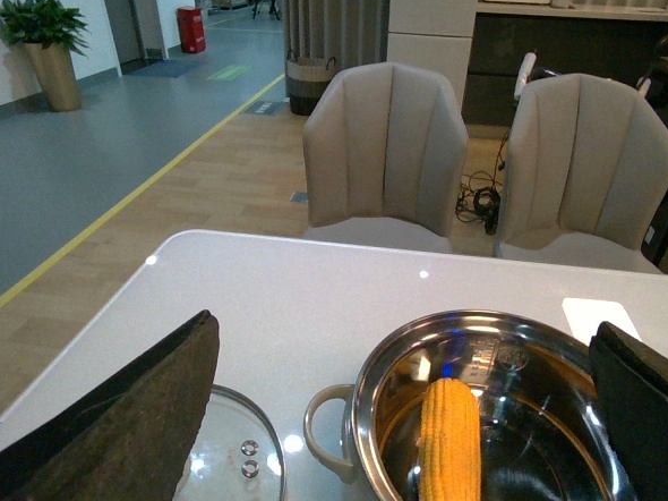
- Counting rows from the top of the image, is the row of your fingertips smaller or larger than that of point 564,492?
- Smaller
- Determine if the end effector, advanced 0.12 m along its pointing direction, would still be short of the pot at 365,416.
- Yes
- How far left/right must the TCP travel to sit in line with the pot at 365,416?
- 0.006 m left
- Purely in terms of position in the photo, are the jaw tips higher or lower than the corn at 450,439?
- Higher
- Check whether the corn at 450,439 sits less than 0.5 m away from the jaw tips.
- Yes
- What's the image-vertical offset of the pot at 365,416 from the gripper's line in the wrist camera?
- 0.222 m down
